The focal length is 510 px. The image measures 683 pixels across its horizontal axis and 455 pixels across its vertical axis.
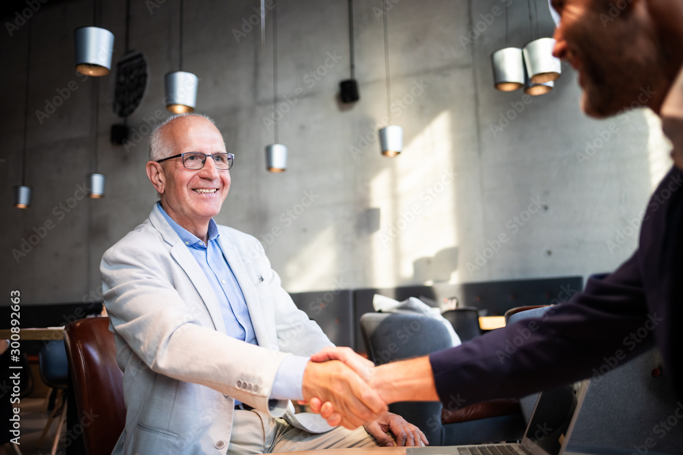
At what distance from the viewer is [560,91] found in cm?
498

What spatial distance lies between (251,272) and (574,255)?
414 cm

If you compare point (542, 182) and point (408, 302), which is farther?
point (542, 182)

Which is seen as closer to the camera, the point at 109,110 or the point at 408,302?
the point at 408,302

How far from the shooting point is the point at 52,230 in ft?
23.6

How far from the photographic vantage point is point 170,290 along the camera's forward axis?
120cm

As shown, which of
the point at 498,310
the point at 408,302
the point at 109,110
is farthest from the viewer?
the point at 109,110

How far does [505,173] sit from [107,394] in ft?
15.1

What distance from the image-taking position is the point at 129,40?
7121mm

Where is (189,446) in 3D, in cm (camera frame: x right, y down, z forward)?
(-34, 49, 113)

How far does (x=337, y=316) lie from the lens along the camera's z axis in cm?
538

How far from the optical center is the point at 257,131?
6.19 meters

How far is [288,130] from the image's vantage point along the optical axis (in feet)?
19.7

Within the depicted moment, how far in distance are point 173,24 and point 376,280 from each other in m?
4.43

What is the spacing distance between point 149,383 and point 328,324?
14.1 feet

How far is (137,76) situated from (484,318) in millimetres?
5858

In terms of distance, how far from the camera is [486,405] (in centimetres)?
235

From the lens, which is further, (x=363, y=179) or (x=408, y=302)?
(x=363, y=179)

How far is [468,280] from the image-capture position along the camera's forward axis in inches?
204

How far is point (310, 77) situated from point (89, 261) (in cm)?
388

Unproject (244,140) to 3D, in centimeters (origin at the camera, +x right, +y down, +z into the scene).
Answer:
(-119, -106, 622)

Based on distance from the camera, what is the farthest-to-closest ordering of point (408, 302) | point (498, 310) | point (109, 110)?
point (109, 110) → point (498, 310) → point (408, 302)

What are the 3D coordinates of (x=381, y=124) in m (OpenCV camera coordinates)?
(0.44, -1.14, 5.63)
